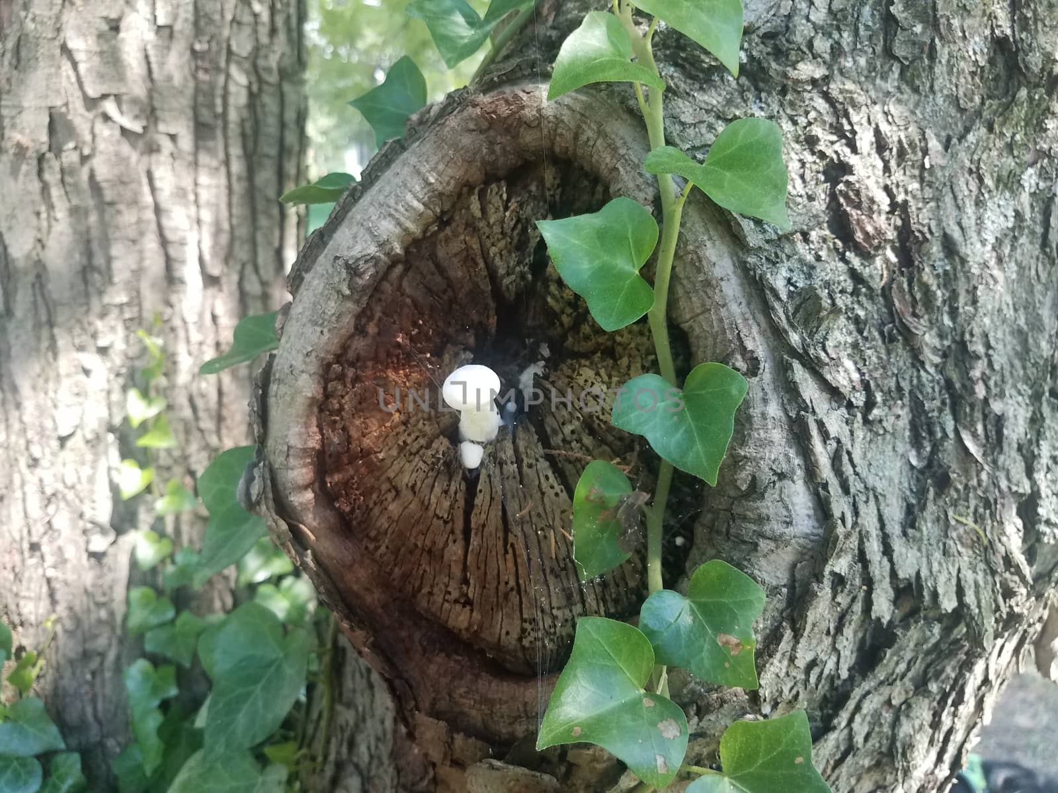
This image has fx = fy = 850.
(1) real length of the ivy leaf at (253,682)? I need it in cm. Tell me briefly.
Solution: Looks like 6.7 cm.
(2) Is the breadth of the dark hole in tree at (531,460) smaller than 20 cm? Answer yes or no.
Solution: yes
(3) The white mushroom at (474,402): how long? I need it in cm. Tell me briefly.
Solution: Maybe 3.3 cm.
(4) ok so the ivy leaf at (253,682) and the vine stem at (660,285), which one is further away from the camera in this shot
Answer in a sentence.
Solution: I think the ivy leaf.
